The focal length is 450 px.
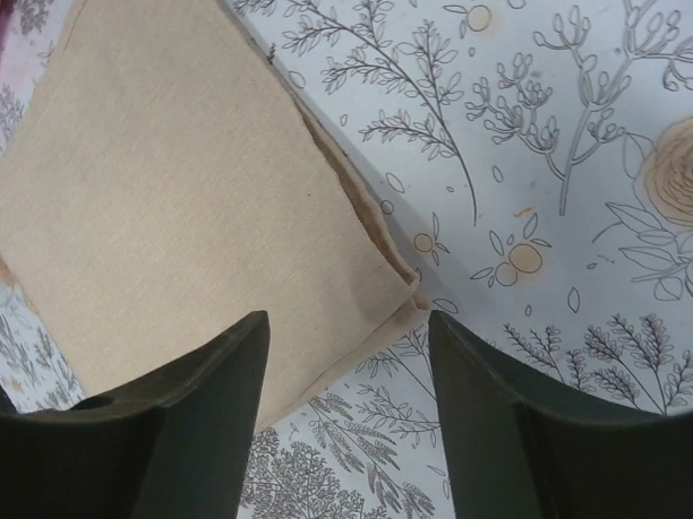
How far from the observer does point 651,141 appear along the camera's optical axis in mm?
151

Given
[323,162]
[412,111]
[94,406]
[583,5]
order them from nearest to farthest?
[94,406]
[583,5]
[412,111]
[323,162]

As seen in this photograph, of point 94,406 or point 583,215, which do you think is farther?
point 583,215

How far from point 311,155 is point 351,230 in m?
0.040

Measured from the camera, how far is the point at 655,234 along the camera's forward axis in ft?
0.510

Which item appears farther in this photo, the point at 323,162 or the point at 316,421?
the point at 316,421

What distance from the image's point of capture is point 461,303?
19.2cm

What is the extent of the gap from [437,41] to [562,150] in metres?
0.065

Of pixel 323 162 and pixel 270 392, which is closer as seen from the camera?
pixel 323 162

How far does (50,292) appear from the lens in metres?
0.311

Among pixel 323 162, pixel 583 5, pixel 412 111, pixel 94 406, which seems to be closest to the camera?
pixel 94 406

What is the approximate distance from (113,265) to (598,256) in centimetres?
26.9

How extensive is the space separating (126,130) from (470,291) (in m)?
0.212

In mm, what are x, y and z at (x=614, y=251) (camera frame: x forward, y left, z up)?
(162, -99, 3)

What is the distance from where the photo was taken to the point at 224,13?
0.214 meters

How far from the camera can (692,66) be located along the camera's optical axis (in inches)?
5.60

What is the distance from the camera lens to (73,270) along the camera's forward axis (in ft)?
0.987

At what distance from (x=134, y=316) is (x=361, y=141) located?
0.188 metres

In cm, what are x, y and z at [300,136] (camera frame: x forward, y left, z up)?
(20.9, 2.1, 5.8)

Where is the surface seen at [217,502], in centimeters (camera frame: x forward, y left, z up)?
(8.9, 2.6, -4.9)

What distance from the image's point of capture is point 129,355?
11.50 inches

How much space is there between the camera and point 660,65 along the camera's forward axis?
0.478 ft

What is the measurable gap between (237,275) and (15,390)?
0.912 feet
